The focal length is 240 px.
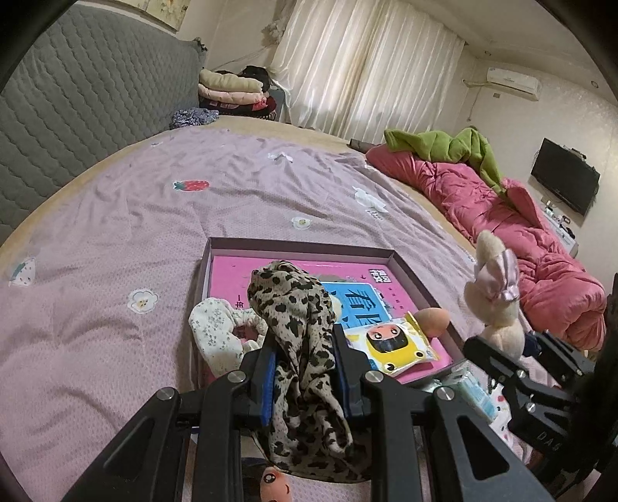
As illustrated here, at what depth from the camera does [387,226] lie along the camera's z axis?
1.623ft

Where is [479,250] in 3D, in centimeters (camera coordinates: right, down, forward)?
(12.6, -1.4, 13.9)

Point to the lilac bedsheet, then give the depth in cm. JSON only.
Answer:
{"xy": [116, 239], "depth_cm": 26.0}

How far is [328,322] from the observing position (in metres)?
0.112

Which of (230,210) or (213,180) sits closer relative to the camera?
(230,210)

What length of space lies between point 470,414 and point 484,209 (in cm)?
97.3

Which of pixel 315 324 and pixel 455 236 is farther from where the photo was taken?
pixel 455 236

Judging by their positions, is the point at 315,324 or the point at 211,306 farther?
the point at 211,306

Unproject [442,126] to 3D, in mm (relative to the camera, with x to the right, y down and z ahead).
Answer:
(1890, -1986, 2442)

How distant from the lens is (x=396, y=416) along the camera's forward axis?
58 millimetres

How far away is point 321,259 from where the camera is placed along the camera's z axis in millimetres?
363

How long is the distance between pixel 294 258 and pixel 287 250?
1.6 centimetres

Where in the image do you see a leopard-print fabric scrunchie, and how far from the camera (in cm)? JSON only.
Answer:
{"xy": [297, 309], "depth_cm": 10.7}

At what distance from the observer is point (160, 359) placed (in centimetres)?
18.1

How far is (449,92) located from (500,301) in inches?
142.07

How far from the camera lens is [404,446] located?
0.152ft

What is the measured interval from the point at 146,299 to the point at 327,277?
238 mm

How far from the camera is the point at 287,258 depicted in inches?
13.59

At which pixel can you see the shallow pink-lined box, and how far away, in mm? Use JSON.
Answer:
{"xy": [309, 247], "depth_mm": 349}

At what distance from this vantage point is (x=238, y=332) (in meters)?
0.217
